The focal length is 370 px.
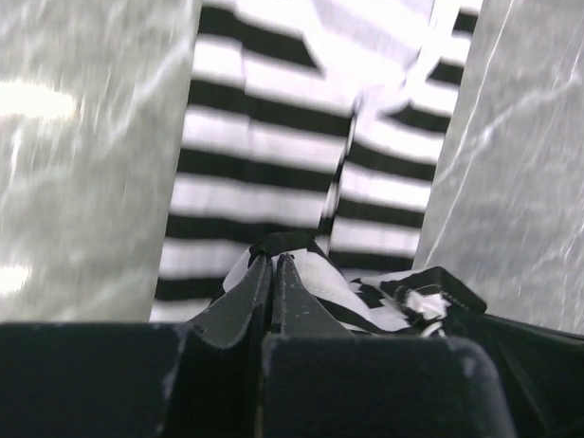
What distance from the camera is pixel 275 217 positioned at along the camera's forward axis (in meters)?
0.248

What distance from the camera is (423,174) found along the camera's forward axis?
0.301 metres

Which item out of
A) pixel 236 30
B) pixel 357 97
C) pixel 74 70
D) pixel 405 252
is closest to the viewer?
pixel 74 70

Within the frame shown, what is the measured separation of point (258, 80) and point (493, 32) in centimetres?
21.8

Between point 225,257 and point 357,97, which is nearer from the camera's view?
point 225,257

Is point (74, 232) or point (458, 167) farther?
point (458, 167)

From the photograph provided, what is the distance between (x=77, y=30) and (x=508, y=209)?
1.237 ft

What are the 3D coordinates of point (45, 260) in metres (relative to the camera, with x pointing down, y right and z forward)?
(0.022, -0.129, 0.192)

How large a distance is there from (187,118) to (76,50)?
0.200 ft

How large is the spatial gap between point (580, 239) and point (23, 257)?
1.793 feet

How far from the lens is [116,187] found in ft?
0.658

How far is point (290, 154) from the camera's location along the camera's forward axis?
9.59 inches

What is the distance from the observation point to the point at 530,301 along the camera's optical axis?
41.5 cm

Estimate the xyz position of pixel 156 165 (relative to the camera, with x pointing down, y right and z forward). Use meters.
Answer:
(-0.030, -0.076, 0.208)

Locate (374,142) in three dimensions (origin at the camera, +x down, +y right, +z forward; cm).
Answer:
(-5.6, 6.1, 27.2)

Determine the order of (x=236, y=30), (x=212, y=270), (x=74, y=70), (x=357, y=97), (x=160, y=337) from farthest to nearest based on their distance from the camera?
(x=357, y=97), (x=212, y=270), (x=236, y=30), (x=74, y=70), (x=160, y=337)

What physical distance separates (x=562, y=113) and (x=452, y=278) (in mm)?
268

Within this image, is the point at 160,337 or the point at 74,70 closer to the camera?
the point at 160,337

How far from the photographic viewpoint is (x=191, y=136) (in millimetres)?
213

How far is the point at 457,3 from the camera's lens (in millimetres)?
282

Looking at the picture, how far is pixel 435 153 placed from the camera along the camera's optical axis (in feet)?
0.993

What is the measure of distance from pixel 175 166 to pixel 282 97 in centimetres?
8.0

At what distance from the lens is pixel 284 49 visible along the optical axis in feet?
0.748
